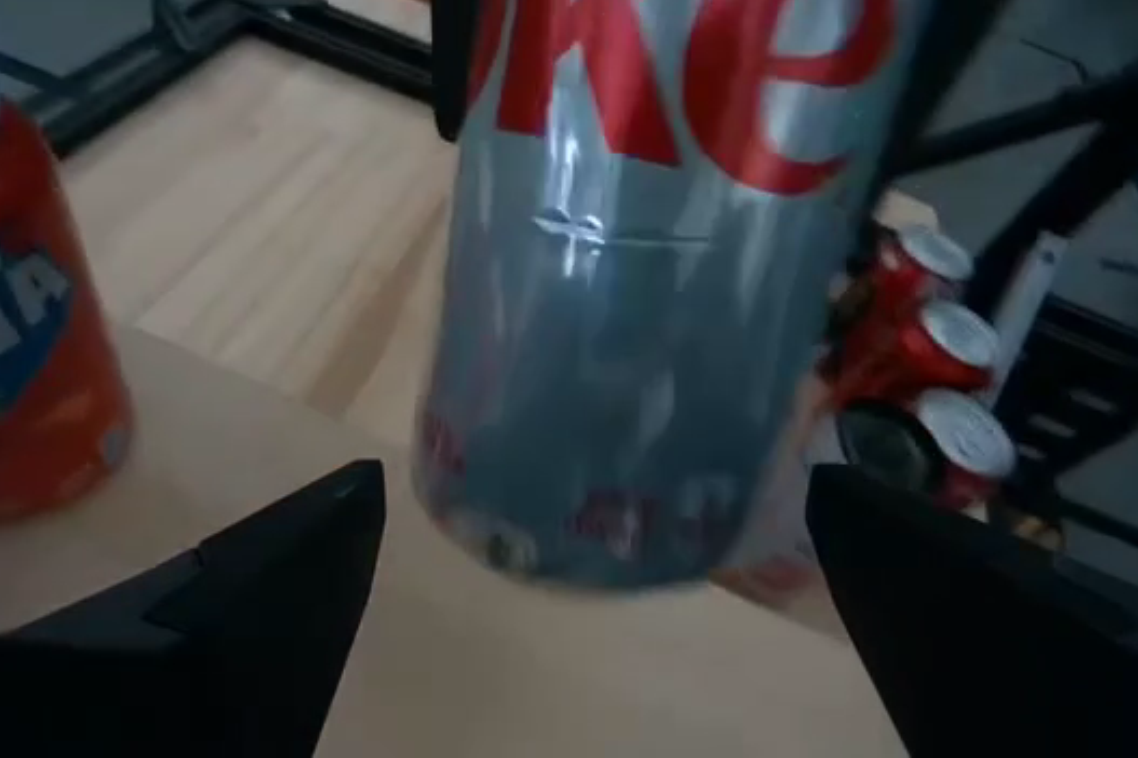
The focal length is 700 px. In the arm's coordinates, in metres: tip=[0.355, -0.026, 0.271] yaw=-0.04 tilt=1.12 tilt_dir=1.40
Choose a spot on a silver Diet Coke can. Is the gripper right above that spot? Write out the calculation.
Silver Diet Coke can: at (681, 109)
Going straight down, the gripper lands at: (604, 497)
Gap right in the picture ≈ -0.007 m (measured parallel to the ground, though from here the point appears right of the landing spot)
Gap up in the picture ≈ 0.022 m
Picture right, in the arm's axes = (cos(yaw), sin(yaw)) = (cos(-0.04), sin(-0.04)) = (0.999, -0.040)
Picture up, in the arm's axes = (-sin(yaw), cos(yaw)) = (0.040, 0.999)
Move = gap right × picture right + gap up × picture up = -0.007 × (0.999, -0.040) + 0.022 × (0.040, 0.999) = (-0.006, 0.022) m
Target = tip + move = (0.355, -0.026) + (-0.006, 0.022) = (0.349, -0.004) m
Length of the move = √((-0.006)² + 0.022²) = 0.023 m
Lined up (within 0.02 m)? 0.023 ≥ 0.02, so no
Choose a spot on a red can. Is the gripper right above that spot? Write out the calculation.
Red can: at (970, 435)
Going straight down, the gripper lands at: (604, 497)
Gap right in the picture ≈ 0.266 m
Gap up in the picture ≈ 0.173 m
Picture right, in the arm's axes = (cos(yaw), sin(yaw)) = (cos(-0.04), sin(-0.04)) = (0.999, -0.040)
Picture up, in the arm's axes = (-sin(yaw), cos(yaw)) = (0.040, 0.999)
Move = gap right × picture right + gap up × picture up = 0.266 × (0.999, -0.040) + 0.173 × (0.040, 0.999) = (0.273, 0.162) m
Target = tip + move = (0.355, -0.026) + (0.273, 0.162) = (0.628, 0.136) m
Length of the move = √(0.273² + 0.162²) = 0.317 m
Lined up (within 0.02 m)? 0.317 ≥ 0.02, so no
